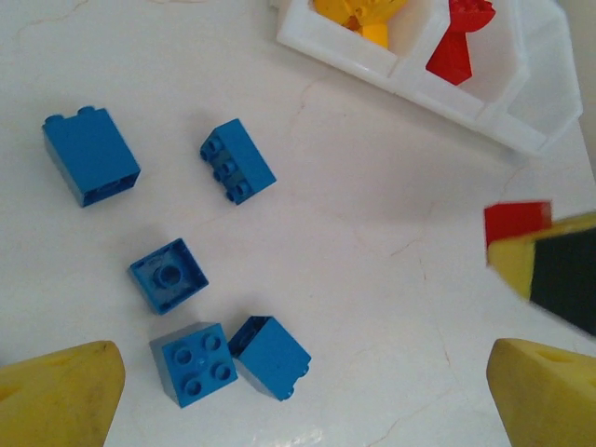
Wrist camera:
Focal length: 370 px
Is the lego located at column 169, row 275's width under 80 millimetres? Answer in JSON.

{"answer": true}

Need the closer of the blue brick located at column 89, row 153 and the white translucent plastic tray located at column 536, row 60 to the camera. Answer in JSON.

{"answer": "blue brick"}

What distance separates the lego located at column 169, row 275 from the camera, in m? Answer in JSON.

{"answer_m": 0.205}

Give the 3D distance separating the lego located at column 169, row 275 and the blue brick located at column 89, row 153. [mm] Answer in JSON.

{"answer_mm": 76}

